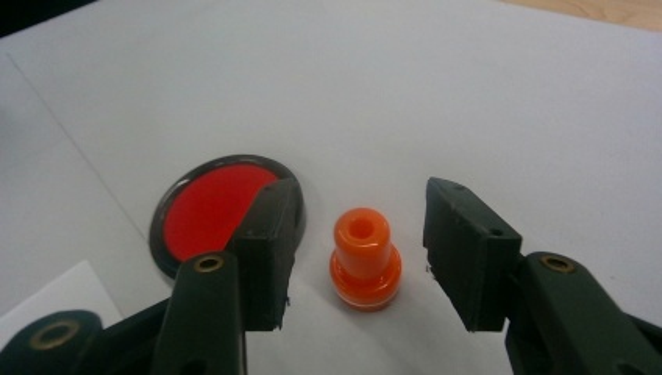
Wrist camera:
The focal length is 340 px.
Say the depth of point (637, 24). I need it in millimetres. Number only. 253
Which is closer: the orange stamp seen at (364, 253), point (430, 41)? orange stamp seen at (364, 253)
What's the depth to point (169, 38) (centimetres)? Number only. 30.1
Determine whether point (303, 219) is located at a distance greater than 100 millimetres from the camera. yes
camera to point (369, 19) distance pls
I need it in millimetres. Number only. 276
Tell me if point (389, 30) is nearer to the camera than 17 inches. yes
